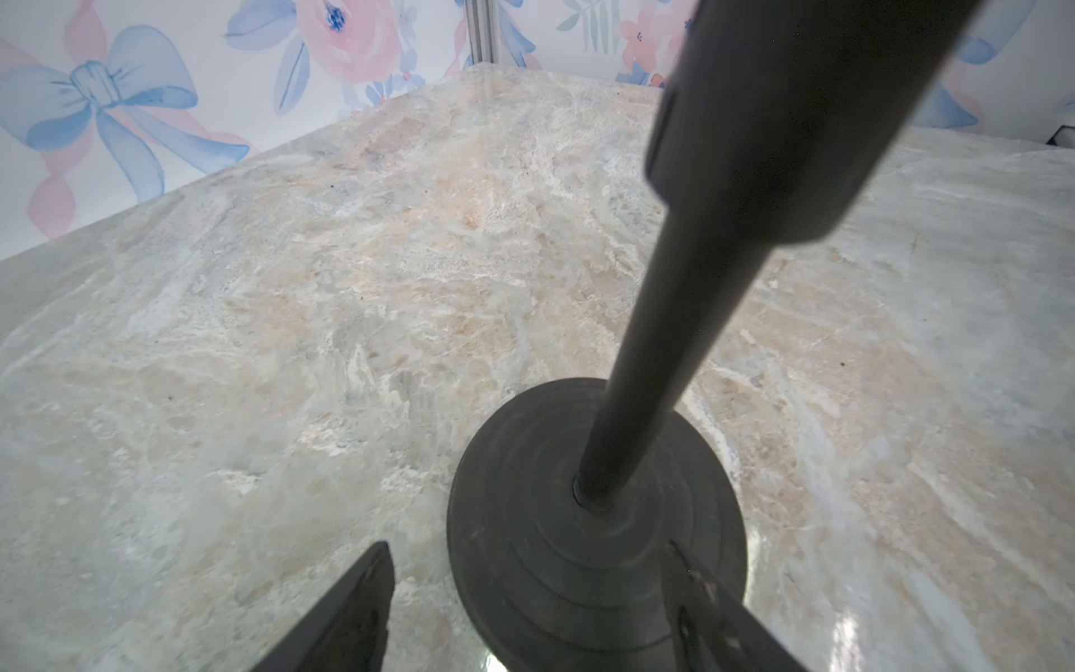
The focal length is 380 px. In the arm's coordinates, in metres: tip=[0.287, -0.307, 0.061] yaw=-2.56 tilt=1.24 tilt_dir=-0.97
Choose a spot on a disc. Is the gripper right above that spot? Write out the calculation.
Disc: pixel (554, 568)
Going straight down, the gripper lands at: (538, 595)
Error right in the picture ≈ 0.006 m
Error up in the picture ≈ 0.008 m
Picture right, in the arm's axes = (cos(yaw), sin(yaw)) = (cos(-2.56), sin(-2.56)) = (-0.836, -0.549)
Picture up, in the arm's axes = (-sin(yaw), cos(yaw)) = (0.549, -0.836)
Move = error right × picture right + error up × picture up = 0.006 × (-0.836, -0.549) + 0.008 × (0.549, -0.836) = (-0.001, -0.010) m
Target = tip + move = (0.287, -0.307) + (-0.001, -0.010) = (0.286, -0.317) m
Length of the move = √((-0.001)² + (-0.010)²) = 0.010 m
Lined up (within 0.02 m)? 0.010 < 0.02, so yes
